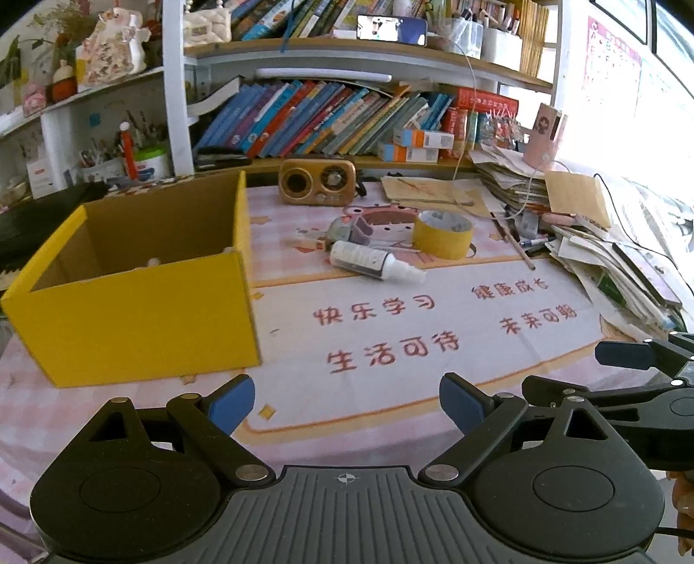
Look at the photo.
<question>I need the wooden retro radio at the yellow tape roll. Do I move it left or right in the picture?</question>
<answer>right</answer>
<question>Depth check: is the open yellow cardboard box at column 143, row 304 closer to or farther from the camera than the wooden retro radio is? Answer closer or farther.</question>
<answer>closer</answer>
<question>Given that the yellow tape roll won't move, must the open yellow cardboard box at column 143, row 304 go left or right to reach it?</question>
<answer>right</answer>
<question>The yellow tape roll stays put; to reach it, must the open yellow cardboard box at column 143, row 304 move farther from the camera or closer to it?</question>
<answer>farther</answer>
